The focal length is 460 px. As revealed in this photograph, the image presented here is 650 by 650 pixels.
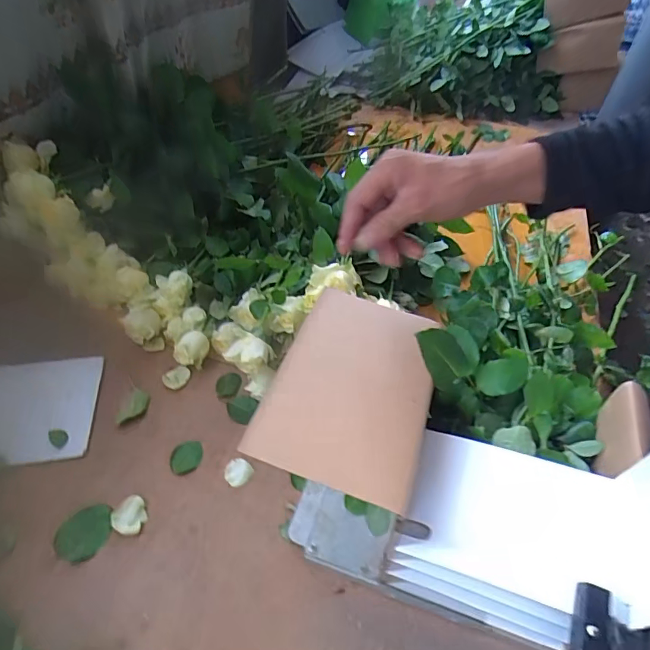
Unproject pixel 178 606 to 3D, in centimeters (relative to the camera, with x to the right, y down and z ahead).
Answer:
(-14.6, 28.0, 45.4)

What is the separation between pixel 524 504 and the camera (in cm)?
42.3

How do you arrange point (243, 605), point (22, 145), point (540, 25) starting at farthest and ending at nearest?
point (540, 25) → point (22, 145) → point (243, 605)

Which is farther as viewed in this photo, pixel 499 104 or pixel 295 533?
pixel 499 104

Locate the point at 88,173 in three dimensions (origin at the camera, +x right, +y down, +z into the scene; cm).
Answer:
(-35.8, -23.0, 69.1)

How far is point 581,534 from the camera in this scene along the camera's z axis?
1.329 ft

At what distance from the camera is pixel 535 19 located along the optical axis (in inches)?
46.84

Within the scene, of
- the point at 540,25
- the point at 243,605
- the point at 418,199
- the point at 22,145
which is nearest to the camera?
the point at 418,199

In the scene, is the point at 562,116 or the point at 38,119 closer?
the point at 38,119

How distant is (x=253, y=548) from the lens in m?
0.495

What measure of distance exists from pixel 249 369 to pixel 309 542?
0.216m

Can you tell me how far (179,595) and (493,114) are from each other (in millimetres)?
1343

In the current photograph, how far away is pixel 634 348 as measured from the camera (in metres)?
1.670

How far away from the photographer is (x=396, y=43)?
127.9 centimetres

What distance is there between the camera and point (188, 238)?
0.739 meters

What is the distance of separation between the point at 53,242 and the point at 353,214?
48.3 cm

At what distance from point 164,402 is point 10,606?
25.5 centimetres

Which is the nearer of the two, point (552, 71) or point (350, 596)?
point (350, 596)

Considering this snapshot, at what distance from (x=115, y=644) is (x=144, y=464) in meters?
0.179

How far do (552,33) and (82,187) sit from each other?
122.6 cm

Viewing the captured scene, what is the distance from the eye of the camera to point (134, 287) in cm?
65.4

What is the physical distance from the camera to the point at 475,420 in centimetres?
48.8

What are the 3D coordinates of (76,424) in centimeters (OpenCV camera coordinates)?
(-31.4, 12.6, 57.6)
